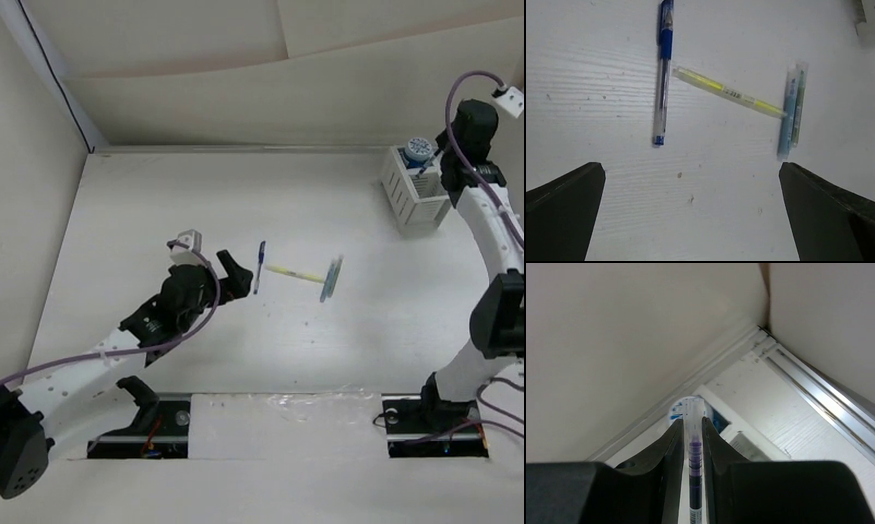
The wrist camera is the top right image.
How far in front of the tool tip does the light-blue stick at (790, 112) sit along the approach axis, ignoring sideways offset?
About 17.5 centimeters.

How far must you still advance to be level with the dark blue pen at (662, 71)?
Around 14.7 centimeters forward.

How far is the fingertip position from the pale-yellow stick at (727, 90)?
I'd put it at 19.2 centimeters.

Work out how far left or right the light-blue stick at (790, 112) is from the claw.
Something like 11.5 centimeters to the right.

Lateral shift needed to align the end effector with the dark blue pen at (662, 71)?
Just about 3.2 centimeters to the left.

